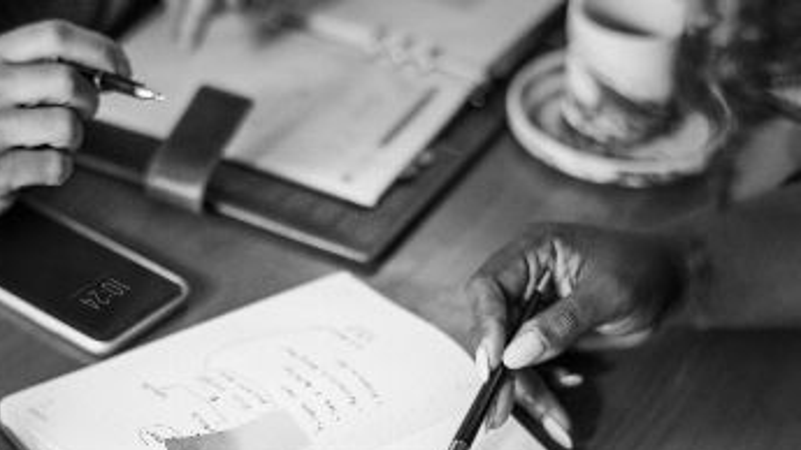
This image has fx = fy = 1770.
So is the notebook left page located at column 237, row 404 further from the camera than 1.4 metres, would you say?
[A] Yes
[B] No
B
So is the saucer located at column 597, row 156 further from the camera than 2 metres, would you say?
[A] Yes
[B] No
B
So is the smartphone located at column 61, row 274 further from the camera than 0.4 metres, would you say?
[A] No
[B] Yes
B
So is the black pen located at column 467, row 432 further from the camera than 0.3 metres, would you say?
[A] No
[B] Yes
B
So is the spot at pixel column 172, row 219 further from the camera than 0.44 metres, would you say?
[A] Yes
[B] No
A
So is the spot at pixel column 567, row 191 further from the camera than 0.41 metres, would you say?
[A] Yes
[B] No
A
